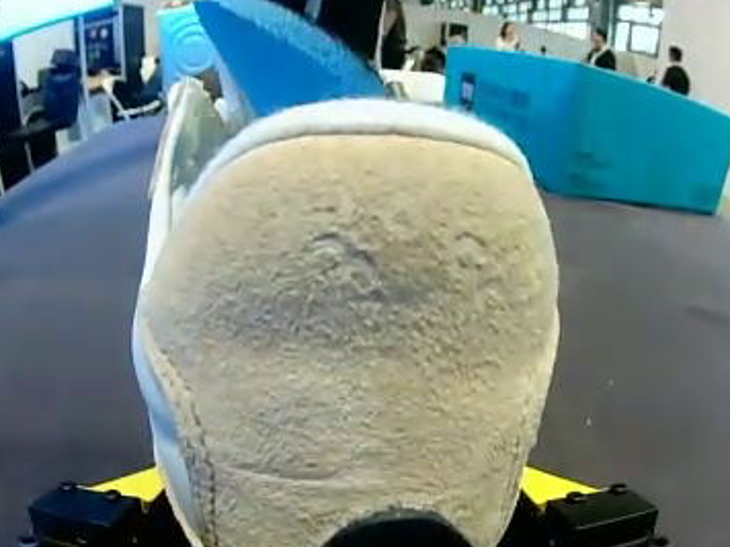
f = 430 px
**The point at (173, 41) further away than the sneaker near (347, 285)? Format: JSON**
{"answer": true}

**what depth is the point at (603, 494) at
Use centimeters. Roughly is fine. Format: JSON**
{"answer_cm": 7}

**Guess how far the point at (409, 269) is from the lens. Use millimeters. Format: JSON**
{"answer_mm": 52}

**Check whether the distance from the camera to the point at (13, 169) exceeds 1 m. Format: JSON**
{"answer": true}

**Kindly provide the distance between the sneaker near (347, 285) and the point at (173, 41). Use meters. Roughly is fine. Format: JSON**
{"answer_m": 3.45}

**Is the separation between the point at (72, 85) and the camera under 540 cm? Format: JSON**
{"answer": true}

